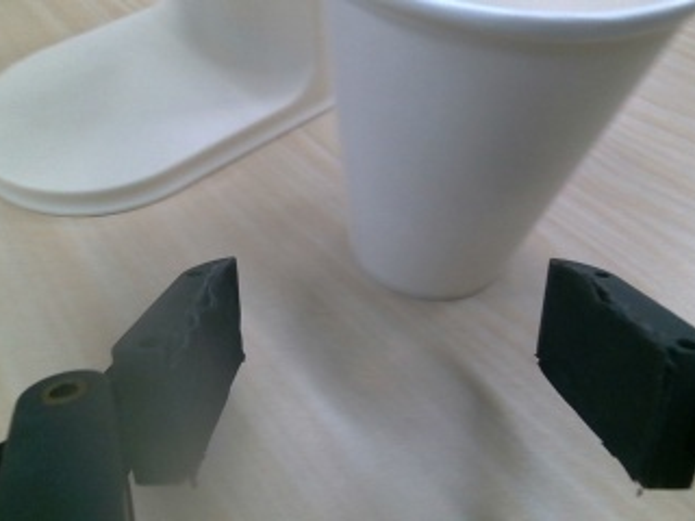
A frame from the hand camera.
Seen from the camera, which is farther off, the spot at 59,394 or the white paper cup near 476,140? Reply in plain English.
The farther one is the white paper cup near 476,140.
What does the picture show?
A gripper's two dark fingers are open in front of a white cup on a pale wood-grain surface, with a white object with a rounded base behind.
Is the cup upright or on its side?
Upright
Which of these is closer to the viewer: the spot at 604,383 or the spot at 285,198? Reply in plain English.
I'd say the spot at 604,383.
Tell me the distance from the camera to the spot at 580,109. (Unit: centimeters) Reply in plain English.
Approximately 8.7 cm.
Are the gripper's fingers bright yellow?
No, the gripper's fingers are black.
